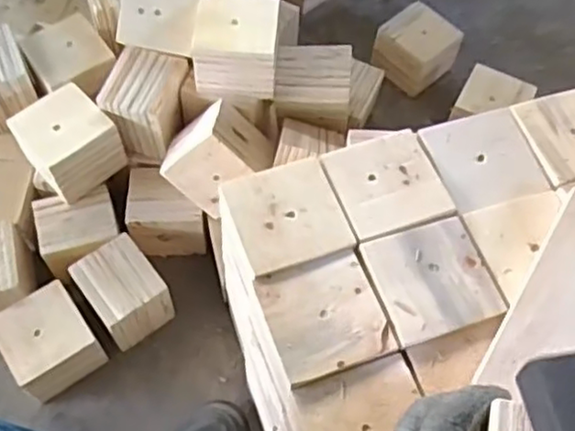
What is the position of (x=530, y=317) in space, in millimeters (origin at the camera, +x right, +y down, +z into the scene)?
(184, 77, 516)

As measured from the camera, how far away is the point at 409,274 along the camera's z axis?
54.8 cm

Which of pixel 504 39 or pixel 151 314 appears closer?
pixel 151 314

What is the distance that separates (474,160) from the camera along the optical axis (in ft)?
2.005

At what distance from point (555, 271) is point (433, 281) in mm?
96

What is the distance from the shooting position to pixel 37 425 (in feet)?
2.498

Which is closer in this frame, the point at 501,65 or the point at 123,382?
the point at 123,382

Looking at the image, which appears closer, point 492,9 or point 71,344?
point 71,344

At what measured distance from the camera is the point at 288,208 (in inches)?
22.46

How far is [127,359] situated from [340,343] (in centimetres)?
38.2

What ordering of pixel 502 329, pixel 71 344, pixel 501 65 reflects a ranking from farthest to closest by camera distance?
pixel 501 65, pixel 71 344, pixel 502 329

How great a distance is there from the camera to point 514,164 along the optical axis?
611 mm

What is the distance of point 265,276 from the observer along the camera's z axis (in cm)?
53.9

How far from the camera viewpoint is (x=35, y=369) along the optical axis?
2.377 feet

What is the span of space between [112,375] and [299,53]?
1.470 feet

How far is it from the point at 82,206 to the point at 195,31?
0.826ft

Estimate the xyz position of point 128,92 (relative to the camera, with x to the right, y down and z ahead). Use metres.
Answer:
(-0.188, -0.146, 0.798)

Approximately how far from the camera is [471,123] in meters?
0.628

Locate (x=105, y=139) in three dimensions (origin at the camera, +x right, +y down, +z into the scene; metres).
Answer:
(-0.215, -0.089, 0.796)

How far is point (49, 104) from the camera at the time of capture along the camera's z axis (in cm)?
80.2

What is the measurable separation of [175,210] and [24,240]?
0.608 feet

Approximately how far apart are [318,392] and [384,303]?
0.088 meters

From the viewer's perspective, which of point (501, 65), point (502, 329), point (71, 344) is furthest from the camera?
point (501, 65)
